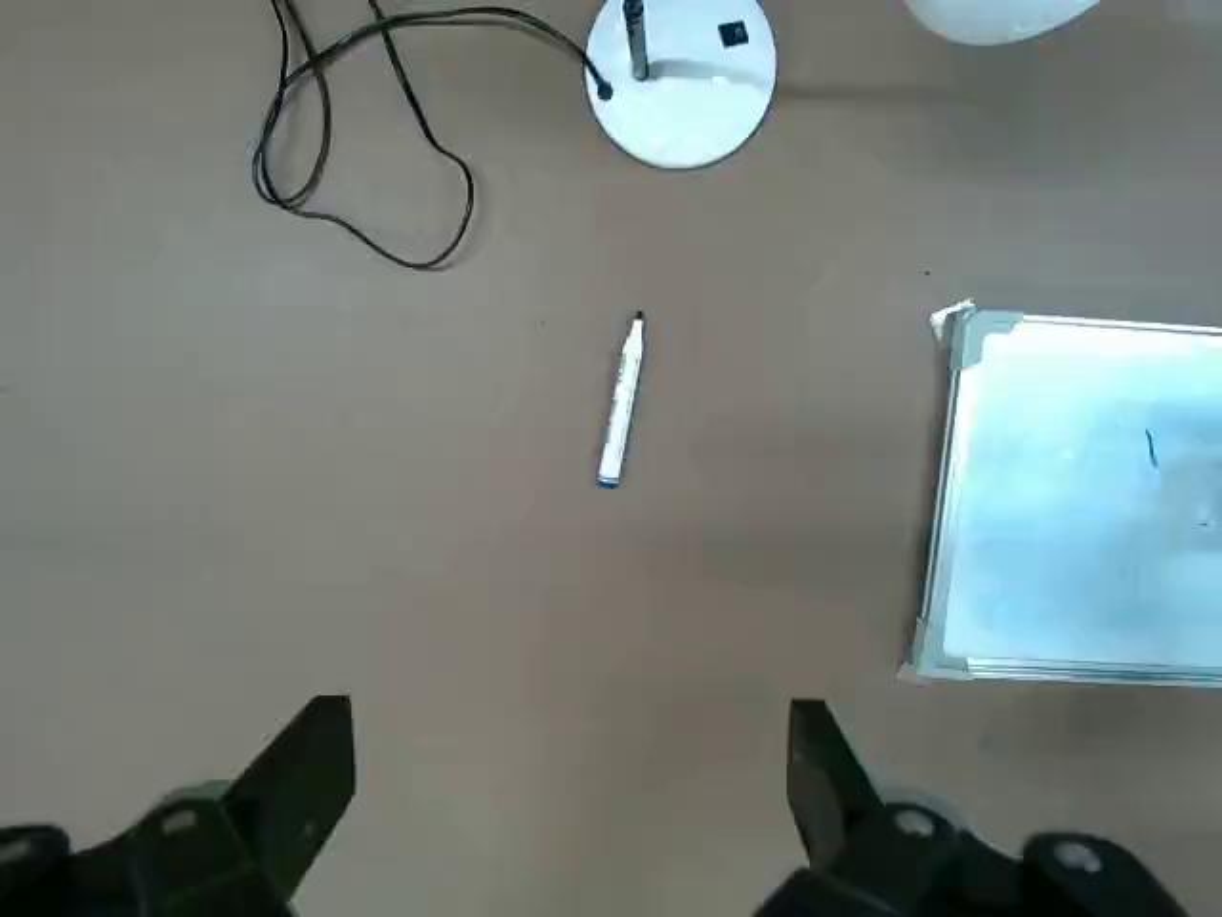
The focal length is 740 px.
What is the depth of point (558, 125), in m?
0.547
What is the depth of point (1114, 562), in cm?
59.8
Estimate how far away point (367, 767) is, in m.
0.616
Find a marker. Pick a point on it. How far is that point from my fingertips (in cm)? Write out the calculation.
Where the fingertips would meet: pixel (575, 709), depth ≈ 15.6 cm
Marker: pixel (619, 404), depth ≈ 57.0 cm
Forward = object depth - fingertip depth = 57.0 - 15.6 = 41.4 cm
Right of the fingertips ≈ 1.2 cm
Down from the fingertips ≈ -10.0 cm
Straight-line distance = √(forward² + right² + down²) = √(41.4² + 1.2² + (-10.0)²) = 42.6 cm
